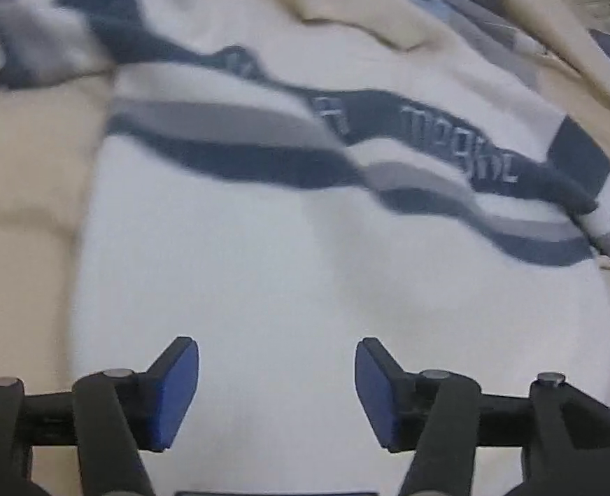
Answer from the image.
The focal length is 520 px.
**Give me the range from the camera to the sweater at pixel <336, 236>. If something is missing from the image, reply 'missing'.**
The camera is 0.338 metres from the sweater at pixel <336, 236>.

